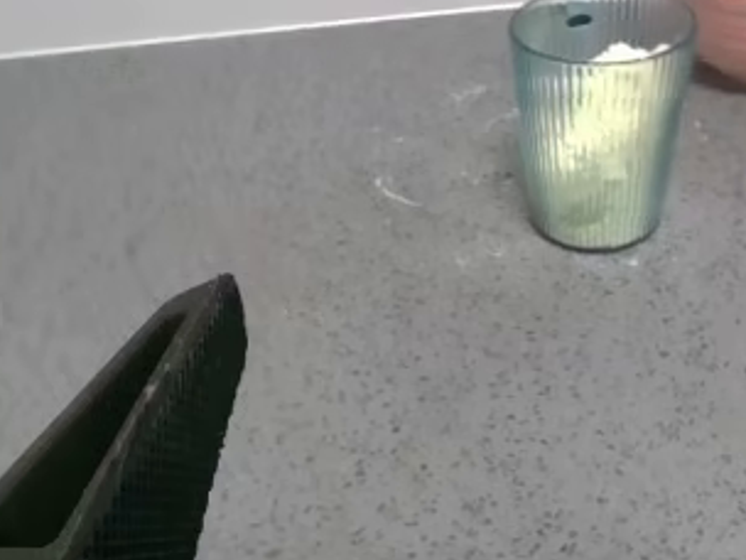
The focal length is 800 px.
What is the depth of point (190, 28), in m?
0.650
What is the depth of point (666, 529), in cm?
29.8
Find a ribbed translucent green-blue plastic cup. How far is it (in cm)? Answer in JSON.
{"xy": [599, 97], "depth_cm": 34.3}
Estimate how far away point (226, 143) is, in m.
0.526
